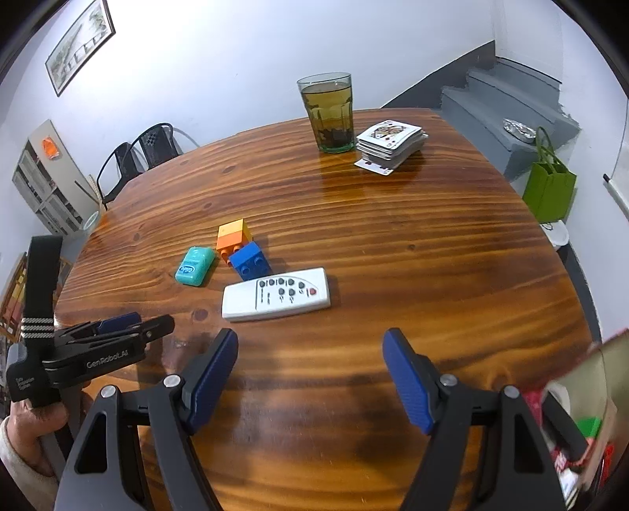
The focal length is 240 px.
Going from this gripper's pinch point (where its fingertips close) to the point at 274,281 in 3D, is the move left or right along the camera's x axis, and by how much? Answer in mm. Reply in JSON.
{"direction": "left", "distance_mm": 34}

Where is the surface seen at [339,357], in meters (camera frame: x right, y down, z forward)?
(0.024, 0.072, 0.187)

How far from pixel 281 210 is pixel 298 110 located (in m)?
1.600

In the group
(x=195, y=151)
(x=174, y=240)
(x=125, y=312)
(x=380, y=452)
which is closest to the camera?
(x=380, y=452)

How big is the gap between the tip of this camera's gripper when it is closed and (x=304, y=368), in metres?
0.074

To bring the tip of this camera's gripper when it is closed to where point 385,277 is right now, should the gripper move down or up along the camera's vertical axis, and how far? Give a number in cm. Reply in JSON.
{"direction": "up", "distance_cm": 2.9}

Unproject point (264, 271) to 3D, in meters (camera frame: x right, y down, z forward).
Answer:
(-0.047, 0.002, 0.245)

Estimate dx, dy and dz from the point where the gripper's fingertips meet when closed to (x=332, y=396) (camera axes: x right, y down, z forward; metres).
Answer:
(0.017, 0.062, 0.040)

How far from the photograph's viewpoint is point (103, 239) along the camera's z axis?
1.409 ft

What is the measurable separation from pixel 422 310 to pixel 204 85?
200.5 centimetres

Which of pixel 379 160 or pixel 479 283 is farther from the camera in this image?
pixel 379 160

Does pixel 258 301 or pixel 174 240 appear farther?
pixel 174 240

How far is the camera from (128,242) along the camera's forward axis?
1.231 feet

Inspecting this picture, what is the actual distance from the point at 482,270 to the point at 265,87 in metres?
1.800

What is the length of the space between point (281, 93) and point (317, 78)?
1453 mm

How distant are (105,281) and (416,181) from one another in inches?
21.44

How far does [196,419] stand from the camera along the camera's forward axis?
2.56 inches

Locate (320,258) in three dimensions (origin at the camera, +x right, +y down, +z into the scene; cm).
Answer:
(1.1, -1.1, 25.1)

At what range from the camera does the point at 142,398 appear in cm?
6.6

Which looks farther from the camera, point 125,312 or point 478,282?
point 125,312

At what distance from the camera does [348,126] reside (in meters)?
0.345

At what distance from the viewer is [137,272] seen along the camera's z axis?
312 mm

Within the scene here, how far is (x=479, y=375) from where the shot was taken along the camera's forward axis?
0.147 metres

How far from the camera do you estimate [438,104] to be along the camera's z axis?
49.91 inches

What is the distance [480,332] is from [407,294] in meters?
0.080

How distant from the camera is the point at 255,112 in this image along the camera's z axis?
1.510 metres

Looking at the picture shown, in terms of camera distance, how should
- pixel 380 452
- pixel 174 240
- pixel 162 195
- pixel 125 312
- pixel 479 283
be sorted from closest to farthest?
pixel 380 452, pixel 479 283, pixel 125 312, pixel 174 240, pixel 162 195
